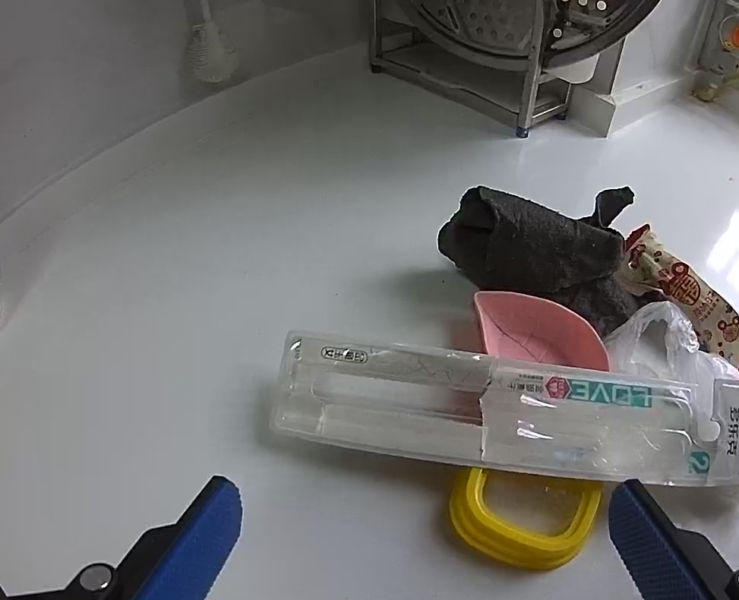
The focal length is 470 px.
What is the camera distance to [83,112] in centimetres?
33.7

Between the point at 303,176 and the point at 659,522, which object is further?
the point at 303,176

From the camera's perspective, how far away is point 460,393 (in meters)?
0.21

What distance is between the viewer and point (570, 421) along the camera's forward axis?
19.3cm

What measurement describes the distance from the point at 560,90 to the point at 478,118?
0.09m

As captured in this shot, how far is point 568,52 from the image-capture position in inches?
12.80

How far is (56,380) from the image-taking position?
0.847ft

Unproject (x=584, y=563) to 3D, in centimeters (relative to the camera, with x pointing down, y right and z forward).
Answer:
(12.1, 9.8, 17.4)

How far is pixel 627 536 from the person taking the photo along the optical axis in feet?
0.28

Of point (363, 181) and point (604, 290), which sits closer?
point (604, 290)

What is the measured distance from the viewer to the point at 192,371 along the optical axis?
25.6 centimetres

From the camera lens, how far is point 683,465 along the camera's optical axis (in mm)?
168

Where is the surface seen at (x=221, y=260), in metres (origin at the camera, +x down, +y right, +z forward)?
(-0.029, -0.104, 0.315)

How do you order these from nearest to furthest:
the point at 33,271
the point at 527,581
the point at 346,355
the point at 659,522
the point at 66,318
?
1. the point at 659,522
2. the point at 527,581
3. the point at 346,355
4. the point at 66,318
5. the point at 33,271

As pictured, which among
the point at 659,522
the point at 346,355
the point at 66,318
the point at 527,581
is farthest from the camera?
the point at 66,318

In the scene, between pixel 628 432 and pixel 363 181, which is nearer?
pixel 628 432

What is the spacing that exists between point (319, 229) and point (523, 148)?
20.4 centimetres

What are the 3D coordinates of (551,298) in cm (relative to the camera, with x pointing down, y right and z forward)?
(-0.2, 10.3, 25.1)

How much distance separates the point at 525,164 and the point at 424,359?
23.8 cm

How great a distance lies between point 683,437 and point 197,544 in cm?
20.4

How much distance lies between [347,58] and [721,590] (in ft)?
1.82

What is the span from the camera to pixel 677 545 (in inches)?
2.64

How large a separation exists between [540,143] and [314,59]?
0.26m
